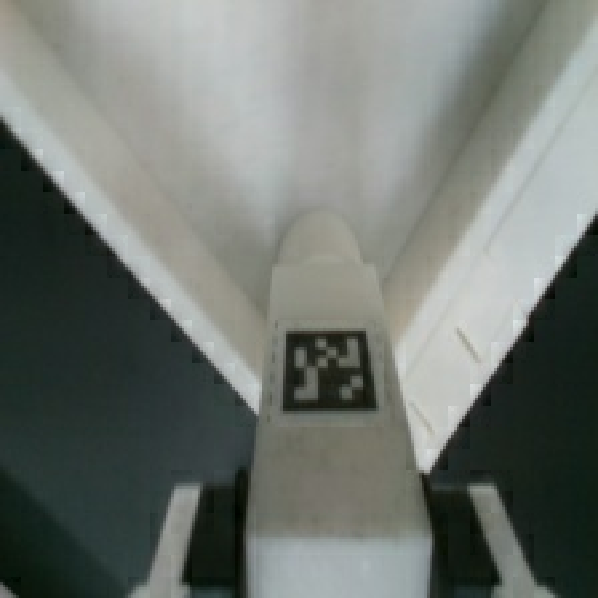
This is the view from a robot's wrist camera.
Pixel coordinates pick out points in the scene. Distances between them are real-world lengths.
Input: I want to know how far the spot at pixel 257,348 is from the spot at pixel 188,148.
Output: 1.8 inches
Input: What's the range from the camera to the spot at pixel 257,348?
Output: 5.7 inches
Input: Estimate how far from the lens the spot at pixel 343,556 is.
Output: 2.5 inches
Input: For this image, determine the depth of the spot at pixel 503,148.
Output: 5.0 inches
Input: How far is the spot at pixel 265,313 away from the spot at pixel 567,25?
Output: 4.3 inches
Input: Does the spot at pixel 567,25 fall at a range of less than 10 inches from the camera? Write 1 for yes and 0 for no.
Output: 1
